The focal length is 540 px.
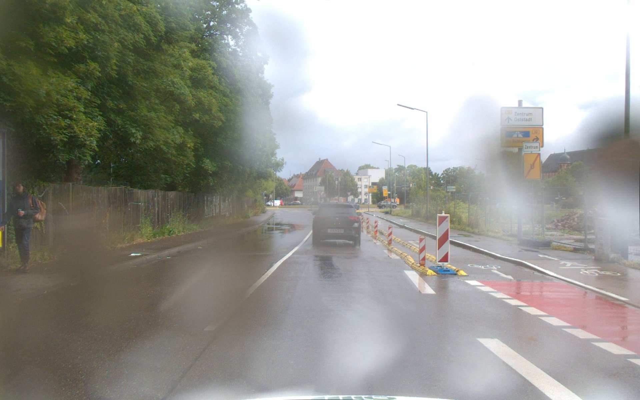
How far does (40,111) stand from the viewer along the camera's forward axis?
9.80 m

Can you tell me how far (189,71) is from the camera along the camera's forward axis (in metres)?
22.4

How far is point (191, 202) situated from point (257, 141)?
209 inches

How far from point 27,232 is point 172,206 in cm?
1491

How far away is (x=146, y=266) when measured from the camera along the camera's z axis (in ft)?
47.7

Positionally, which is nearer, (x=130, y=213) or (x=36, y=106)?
(x=36, y=106)

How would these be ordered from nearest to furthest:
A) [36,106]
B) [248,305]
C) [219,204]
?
1. [248,305]
2. [36,106]
3. [219,204]

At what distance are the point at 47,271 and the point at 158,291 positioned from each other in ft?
13.1

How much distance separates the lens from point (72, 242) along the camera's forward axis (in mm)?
14810

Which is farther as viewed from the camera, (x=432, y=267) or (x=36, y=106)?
(x=432, y=267)

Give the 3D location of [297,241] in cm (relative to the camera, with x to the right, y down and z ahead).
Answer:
(-96, 148, 1873)

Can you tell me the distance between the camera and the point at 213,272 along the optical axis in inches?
480

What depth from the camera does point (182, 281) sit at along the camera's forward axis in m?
10.6

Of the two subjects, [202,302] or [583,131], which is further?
[583,131]

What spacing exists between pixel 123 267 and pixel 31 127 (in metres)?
3.91

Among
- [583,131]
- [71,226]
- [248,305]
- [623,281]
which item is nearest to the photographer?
[248,305]

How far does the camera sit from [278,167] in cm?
4129

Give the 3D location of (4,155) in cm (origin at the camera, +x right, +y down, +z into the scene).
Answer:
(-754, -94, 1267)

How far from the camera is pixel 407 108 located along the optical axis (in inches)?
1661

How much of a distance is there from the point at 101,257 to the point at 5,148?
382cm

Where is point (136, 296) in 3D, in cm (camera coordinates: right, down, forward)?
(-315, 159, 898)

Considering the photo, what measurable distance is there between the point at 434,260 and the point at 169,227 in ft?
44.0

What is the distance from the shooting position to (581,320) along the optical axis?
7.45m
